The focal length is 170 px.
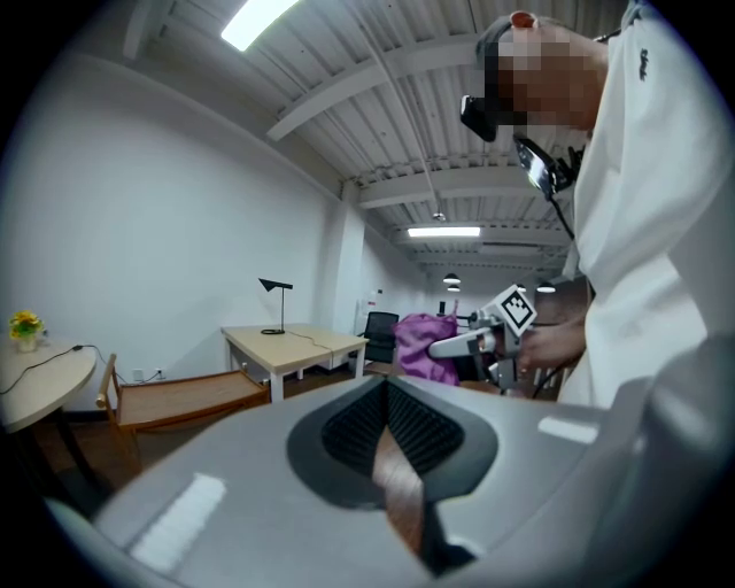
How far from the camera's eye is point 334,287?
86.07 inches

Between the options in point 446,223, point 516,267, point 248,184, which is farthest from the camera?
point 516,267

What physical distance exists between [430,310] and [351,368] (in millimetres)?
3990

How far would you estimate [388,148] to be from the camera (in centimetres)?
165.3

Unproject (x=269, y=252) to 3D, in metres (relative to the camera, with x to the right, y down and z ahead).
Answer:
(-0.997, -0.394, 1.575)

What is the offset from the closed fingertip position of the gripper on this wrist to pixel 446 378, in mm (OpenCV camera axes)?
(115, 86, 135)

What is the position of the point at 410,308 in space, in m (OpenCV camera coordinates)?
(1.415, 0.579, 5.748)

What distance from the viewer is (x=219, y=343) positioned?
118.2 cm

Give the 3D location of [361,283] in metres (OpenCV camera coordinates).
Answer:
(-0.141, -0.153, 3.193)

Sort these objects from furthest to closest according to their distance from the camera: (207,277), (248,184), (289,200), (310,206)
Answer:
(310,206) → (289,200) → (248,184) → (207,277)

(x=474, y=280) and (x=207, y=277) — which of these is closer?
(x=207, y=277)

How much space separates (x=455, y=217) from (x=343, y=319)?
284.0cm

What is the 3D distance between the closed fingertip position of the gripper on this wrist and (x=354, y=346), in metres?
1.282

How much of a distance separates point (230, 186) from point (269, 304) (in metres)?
1.176

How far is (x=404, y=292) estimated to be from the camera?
5285mm

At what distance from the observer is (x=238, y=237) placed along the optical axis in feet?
4.216

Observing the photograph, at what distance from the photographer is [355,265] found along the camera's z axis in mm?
2513

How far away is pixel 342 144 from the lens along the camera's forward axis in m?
1.619

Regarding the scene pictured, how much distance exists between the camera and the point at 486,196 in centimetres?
219.0

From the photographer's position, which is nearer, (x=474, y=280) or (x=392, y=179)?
(x=392, y=179)

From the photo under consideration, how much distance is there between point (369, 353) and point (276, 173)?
2287mm

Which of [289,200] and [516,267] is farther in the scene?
[516,267]

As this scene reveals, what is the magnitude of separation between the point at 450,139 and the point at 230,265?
96.86 inches

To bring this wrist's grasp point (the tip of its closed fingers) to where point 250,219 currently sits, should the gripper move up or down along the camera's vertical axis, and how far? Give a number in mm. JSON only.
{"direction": "up", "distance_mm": 720}

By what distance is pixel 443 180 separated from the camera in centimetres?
180.7

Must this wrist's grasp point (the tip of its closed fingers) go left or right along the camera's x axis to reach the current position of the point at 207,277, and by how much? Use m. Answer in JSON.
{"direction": "left", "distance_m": 1.306}

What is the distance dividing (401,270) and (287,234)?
3666mm
